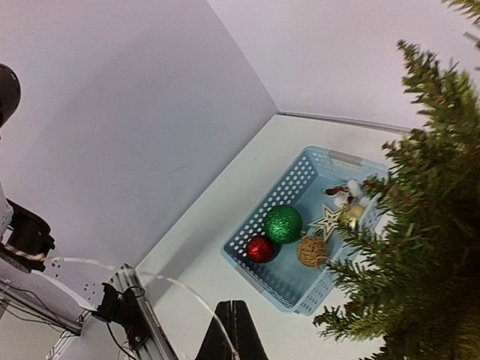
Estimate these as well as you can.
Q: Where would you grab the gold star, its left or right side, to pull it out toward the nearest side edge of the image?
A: right
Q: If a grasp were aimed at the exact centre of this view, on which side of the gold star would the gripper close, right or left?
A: left
